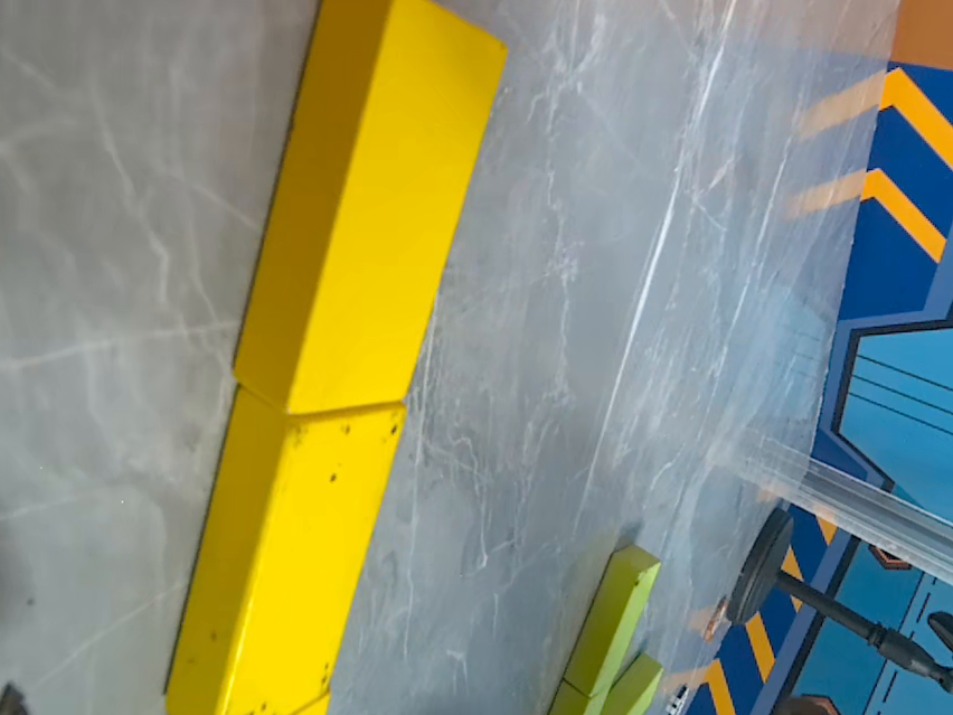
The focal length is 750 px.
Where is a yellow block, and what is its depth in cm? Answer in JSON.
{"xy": [400, 80], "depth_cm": 10.6}
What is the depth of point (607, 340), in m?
0.241
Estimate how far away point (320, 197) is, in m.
0.109
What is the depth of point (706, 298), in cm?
30.8
